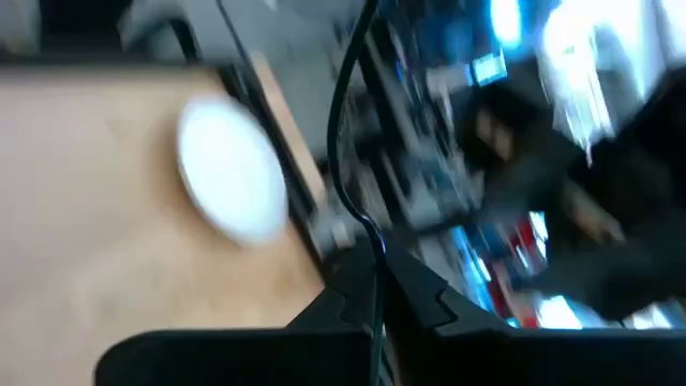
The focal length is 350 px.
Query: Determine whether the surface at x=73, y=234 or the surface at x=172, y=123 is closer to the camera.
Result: The surface at x=73, y=234 is the nearer one.
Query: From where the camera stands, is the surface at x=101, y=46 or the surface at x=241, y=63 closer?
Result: The surface at x=101, y=46 is closest.
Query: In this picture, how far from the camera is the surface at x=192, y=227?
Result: 39 centimetres from the camera.
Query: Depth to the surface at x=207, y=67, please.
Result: Maybe 49 centimetres.
